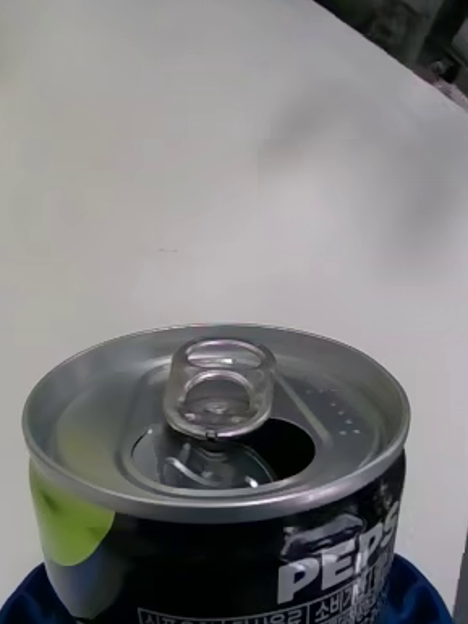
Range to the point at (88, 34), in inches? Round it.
It's roughly 20 in from the lens.
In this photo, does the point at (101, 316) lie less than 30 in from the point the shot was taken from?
yes
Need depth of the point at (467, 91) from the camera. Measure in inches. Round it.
It's 112 in away.
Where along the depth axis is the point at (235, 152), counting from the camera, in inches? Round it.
I'd say 19 in.
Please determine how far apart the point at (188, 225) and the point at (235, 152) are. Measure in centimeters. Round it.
My estimate is 10 cm.
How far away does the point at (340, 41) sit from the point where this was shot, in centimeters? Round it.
Approximately 69 cm.
